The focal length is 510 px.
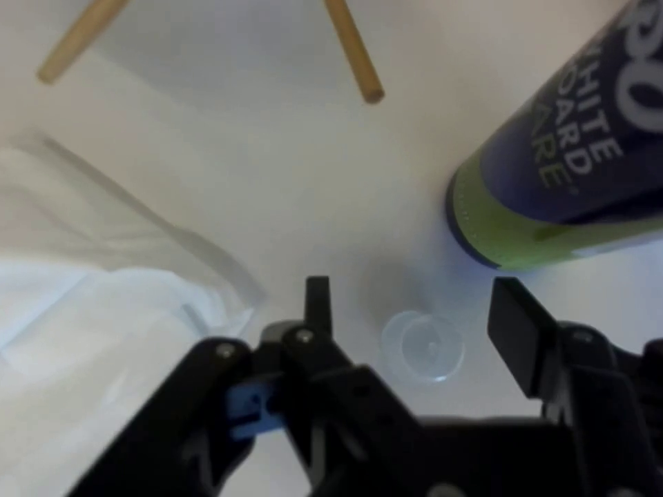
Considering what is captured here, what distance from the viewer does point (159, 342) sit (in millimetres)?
186

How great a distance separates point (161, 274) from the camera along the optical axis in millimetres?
170

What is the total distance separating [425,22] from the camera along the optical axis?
8.63 inches

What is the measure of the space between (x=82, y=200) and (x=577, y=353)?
0.544ft

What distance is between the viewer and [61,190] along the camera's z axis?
181 mm

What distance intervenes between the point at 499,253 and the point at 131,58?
0.166 m

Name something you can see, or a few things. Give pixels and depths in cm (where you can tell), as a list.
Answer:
- crumpled white tissue [44,311]: 17.6 cm
- clear cup [424,346]

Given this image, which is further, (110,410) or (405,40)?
(405,40)

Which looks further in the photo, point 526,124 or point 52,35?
point 52,35

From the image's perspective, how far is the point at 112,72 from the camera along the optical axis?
0.208m

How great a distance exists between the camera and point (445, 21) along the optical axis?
220 mm

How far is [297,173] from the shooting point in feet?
0.678

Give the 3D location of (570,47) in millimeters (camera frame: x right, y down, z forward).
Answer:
(103, -87, 222)

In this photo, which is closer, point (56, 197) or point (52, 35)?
point (56, 197)

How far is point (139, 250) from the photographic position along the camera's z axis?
0.177m

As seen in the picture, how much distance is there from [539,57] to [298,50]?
0.103 metres

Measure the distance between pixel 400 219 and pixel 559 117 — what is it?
95mm

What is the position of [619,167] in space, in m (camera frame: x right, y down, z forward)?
(0.057, -0.016, 0.102)
